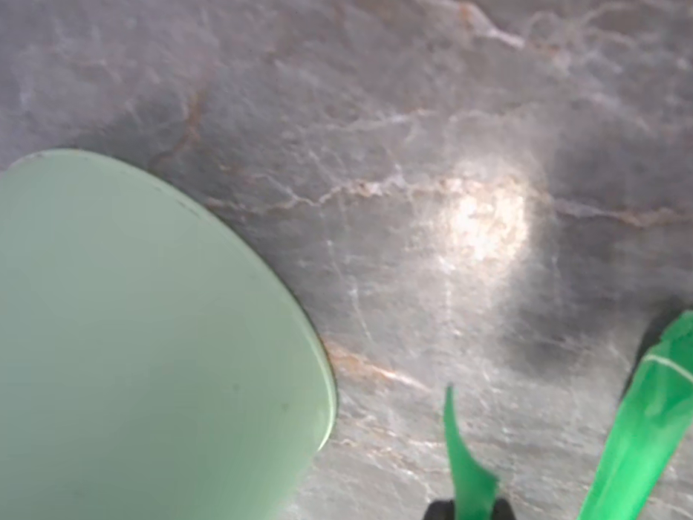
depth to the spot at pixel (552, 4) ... 6.1cm.
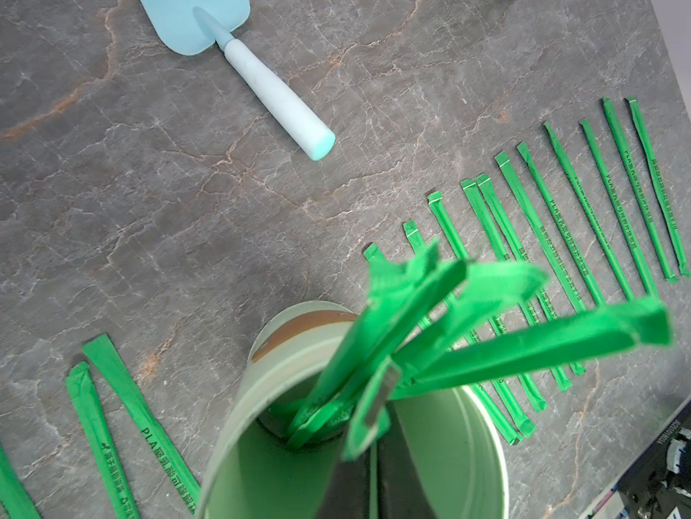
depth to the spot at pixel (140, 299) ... 21.9cm.
